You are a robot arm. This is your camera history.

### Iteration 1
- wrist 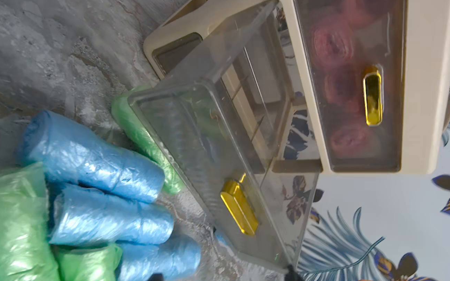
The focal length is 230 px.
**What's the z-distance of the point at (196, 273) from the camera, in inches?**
11.8

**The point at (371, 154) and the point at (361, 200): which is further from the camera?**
point at (361, 200)


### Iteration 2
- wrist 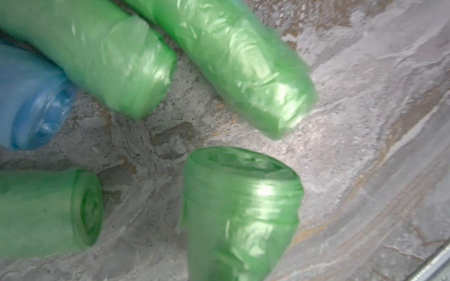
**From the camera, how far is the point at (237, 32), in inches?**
3.9


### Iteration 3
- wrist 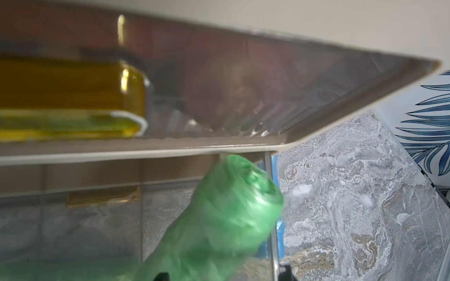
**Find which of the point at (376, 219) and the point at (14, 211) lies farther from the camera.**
point at (376, 219)


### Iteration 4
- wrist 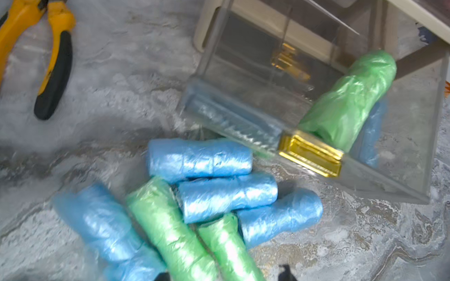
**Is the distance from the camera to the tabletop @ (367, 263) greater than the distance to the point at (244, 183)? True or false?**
True.

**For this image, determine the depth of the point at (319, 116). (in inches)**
7.0


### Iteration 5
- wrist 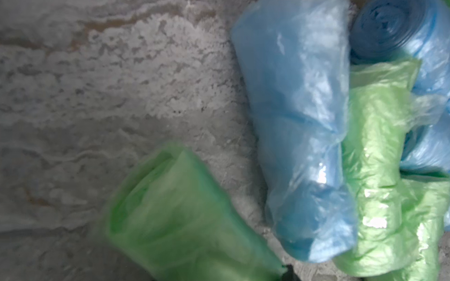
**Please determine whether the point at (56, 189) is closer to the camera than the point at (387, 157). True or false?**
True.

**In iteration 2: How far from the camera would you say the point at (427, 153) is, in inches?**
6.5


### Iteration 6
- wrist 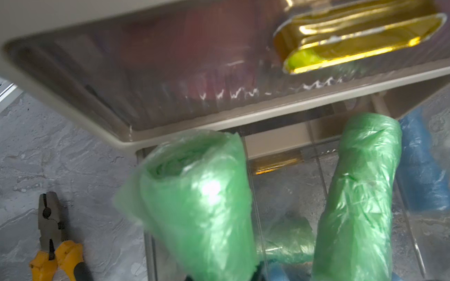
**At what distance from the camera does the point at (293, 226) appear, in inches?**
8.6

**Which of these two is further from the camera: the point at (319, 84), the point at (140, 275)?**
point at (140, 275)

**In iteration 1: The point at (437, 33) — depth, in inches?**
5.7

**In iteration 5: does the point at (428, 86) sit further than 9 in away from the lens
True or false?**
False.

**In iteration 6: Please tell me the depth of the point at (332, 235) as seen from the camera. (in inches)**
5.5

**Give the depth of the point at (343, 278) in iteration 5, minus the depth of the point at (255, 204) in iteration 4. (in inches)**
-3.1

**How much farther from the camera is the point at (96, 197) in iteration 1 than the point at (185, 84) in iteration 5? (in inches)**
2.9

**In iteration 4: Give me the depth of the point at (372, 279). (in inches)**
11.9

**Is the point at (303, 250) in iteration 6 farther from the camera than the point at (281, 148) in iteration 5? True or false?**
True.

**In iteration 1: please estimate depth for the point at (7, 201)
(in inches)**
5.0

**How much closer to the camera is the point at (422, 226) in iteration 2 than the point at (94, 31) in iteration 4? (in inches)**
3.0

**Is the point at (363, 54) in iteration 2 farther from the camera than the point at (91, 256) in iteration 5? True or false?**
True.

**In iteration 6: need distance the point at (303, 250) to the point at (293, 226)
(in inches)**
0.8

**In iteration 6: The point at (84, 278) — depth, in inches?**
9.0

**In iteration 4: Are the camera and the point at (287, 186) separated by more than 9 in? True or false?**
True.

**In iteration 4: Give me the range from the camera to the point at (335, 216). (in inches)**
11.9

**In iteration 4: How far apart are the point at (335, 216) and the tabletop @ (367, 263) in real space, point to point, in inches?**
3.0

